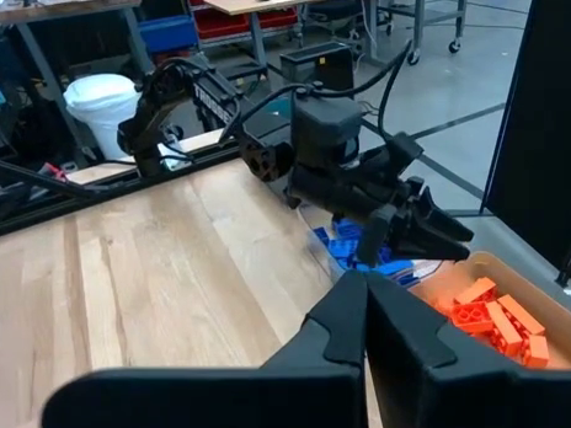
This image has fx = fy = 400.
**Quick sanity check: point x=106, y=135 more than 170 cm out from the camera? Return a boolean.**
True

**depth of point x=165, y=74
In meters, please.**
Roughly 0.575 m.

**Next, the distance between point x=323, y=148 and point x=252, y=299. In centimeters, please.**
Roughly 30.9 cm.

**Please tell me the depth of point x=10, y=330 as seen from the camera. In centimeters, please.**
Roughly 64.3 cm.

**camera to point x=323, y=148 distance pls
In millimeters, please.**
Roughly 397 mm.

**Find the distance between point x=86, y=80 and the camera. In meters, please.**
Roughly 2.293 m.

